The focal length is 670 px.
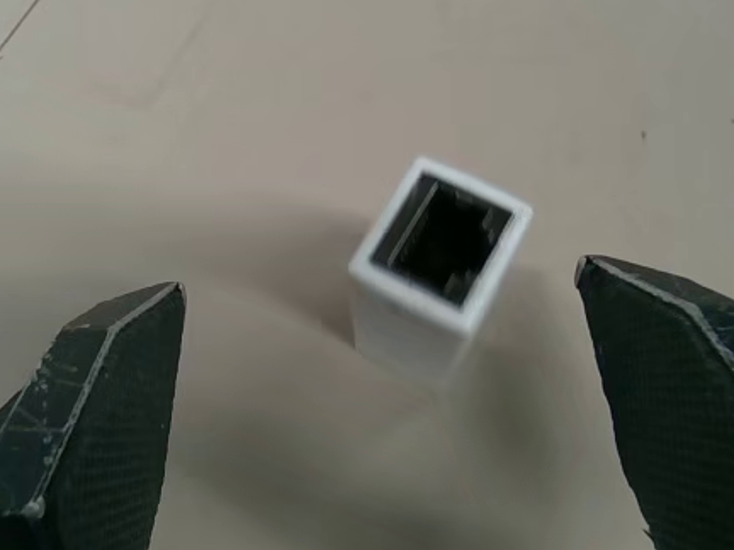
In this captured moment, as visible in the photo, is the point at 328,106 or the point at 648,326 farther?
the point at 328,106

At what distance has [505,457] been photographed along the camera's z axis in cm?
10.3

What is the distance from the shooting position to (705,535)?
0.072 m

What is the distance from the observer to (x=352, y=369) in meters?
0.111

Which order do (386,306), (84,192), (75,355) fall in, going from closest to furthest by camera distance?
(75,355) → (386,306) → (84,192)

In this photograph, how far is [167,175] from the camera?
0.131m

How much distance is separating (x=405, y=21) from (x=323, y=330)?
0.241ft

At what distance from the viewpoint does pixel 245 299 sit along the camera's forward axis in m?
0.117

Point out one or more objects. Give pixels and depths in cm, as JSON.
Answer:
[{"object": "white coupler", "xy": [440, 265], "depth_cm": 10.1}]

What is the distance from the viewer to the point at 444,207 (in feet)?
0.323

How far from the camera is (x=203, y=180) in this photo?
13.0cm

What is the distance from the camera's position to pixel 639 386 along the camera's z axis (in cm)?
8.6

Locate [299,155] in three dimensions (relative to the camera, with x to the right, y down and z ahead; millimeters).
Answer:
(-13, -24, 132)

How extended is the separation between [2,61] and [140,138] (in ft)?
0.137

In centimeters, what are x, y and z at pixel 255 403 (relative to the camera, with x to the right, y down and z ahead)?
(-1.8, 2.1, 10.8)

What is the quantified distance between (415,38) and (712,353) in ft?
0.317
